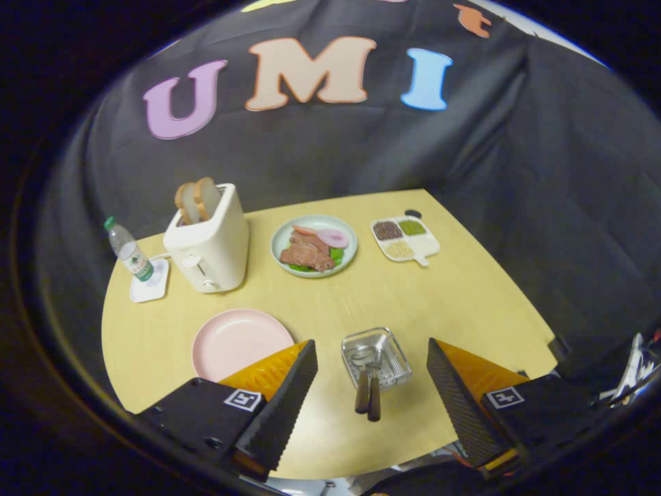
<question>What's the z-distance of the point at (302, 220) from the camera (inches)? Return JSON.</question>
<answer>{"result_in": 22.8}</answer>
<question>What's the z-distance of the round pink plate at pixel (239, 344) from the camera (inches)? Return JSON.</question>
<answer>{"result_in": 13.7}</answer>
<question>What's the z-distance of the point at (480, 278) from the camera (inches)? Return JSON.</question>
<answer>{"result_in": 18.1}</answer>
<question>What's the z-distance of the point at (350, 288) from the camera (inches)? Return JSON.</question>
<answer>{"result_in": 17.8}</answer>
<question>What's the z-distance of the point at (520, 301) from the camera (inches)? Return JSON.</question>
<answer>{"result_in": 15.4}</answer>
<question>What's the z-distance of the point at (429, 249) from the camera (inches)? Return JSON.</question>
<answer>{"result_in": 20.5}</answer>
